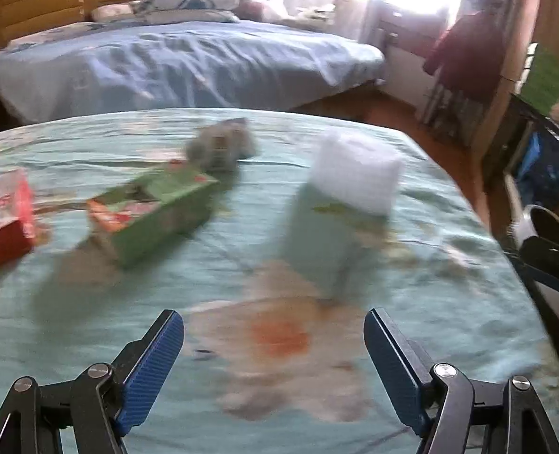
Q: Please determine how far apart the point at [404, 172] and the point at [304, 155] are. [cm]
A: roughly 12.1 centimeters
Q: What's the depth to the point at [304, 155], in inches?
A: It's roughly 12.0 inches from the lens.
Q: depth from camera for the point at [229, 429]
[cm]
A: It's roughly 11.0 centimeters from the lens.
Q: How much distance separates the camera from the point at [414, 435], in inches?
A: I'd estimate 4.5 inches.
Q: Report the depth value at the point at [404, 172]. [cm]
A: It's 31.7 centimeters away.
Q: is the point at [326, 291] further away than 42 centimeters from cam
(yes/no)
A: No
